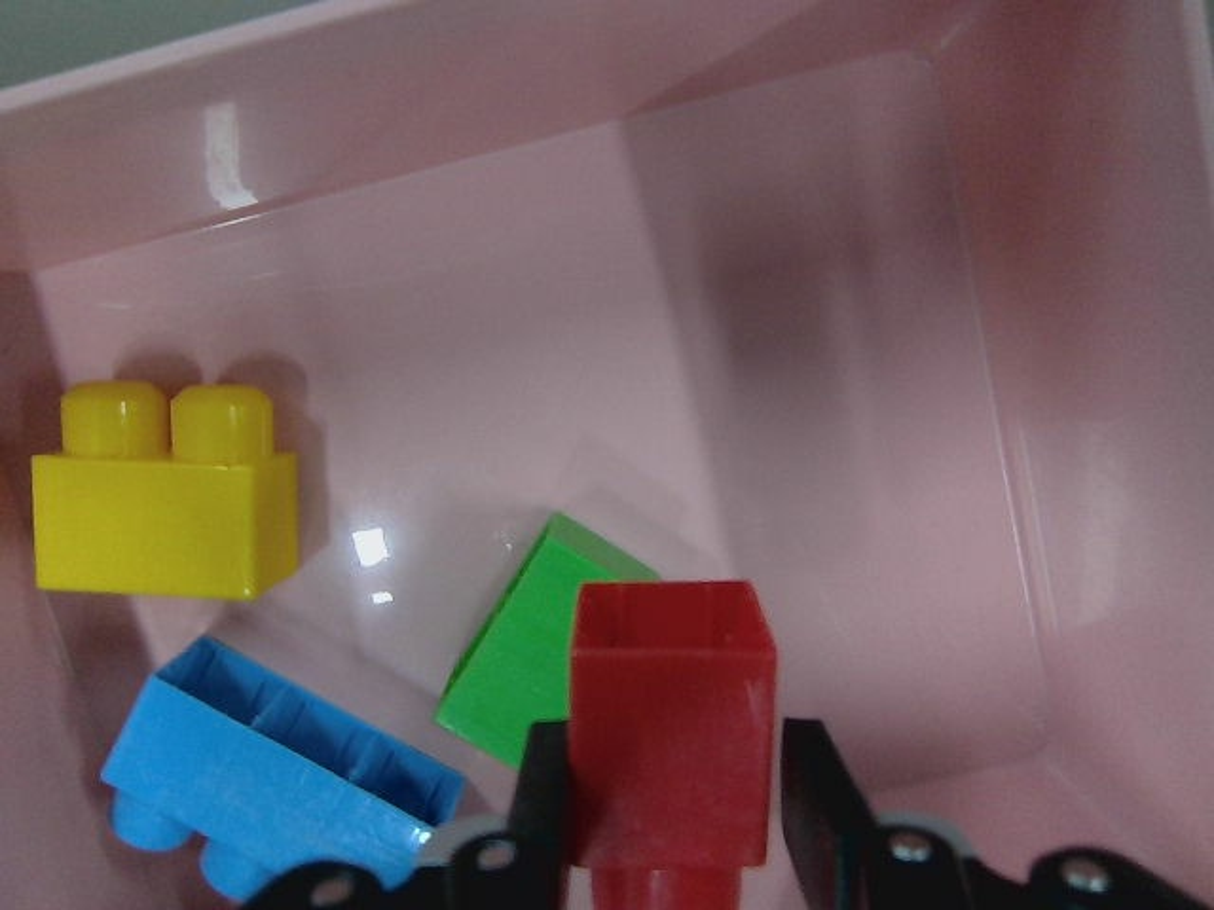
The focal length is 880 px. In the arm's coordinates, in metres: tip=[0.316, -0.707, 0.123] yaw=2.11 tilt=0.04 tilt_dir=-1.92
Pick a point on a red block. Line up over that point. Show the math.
Red block: at (672, 683)
Spot straight below the gripper: (675, 772)
Gap right in the picture: about -0.001 m
Gap up in the picture: about 0.026 m
Picture right, in the arm's axes = (cos(yaw), sin(yaw)) = (cos(2.11), sin(2.11)) = (-0.513, 0.858)
Picture up, in the arm's axes = (-sin(yaw), cos(yaw)) = (-0.858, -0.513)
Move = gap right * picture right + gap up * picture up = -0.001 * (-0.513, 0.858) + 0.026 * (-0.858, -0.513) = (-0.022, -0.014) m
Goal = tip + move = (0.316, -0.707) + (-0.022, -0.014) = (0.294, -0.721) m
Length of the move = sqrt((-0.022)^2 + (-0.014)^2) = 0.026 m
Already lined up (within 0.02 m)? 0.026 >= 0.02, so no
